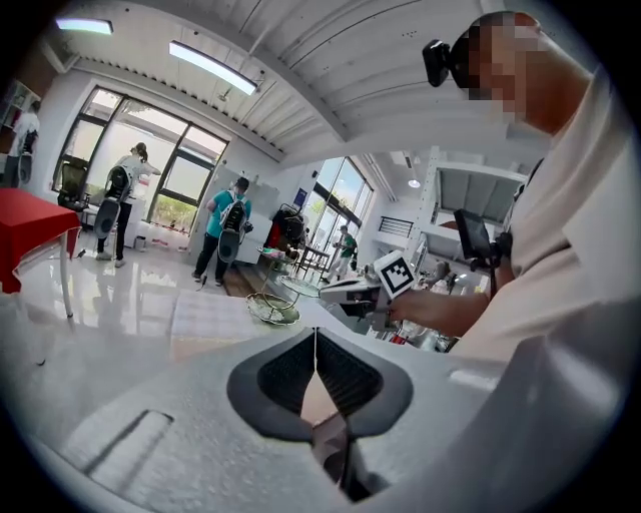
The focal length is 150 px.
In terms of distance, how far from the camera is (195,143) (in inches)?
85.49

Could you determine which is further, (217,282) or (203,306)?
(217,282)

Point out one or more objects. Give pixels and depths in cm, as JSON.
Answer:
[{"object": "dish stand", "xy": [275, 310], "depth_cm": 64.4}]

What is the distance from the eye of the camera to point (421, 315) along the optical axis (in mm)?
261

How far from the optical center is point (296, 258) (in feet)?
13.296

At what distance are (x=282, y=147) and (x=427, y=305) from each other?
12.621ft

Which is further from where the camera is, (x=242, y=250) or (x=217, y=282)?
(x=242, y=250)

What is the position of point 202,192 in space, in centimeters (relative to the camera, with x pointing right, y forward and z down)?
(-238.8, 260.1, -127.9)

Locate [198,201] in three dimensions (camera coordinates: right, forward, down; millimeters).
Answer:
(-2465, 2597, -1087)

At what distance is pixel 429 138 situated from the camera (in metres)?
1.166

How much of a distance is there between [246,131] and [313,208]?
283.2 cm

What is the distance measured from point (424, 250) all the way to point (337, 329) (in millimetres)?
980

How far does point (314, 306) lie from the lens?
0.968m

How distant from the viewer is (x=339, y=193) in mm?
5223

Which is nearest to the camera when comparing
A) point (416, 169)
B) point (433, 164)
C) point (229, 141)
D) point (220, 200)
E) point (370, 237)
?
point (433, 164)

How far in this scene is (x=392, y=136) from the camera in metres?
1.458

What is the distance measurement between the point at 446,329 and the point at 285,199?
12.782 ft

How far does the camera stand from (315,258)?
4.614 metres
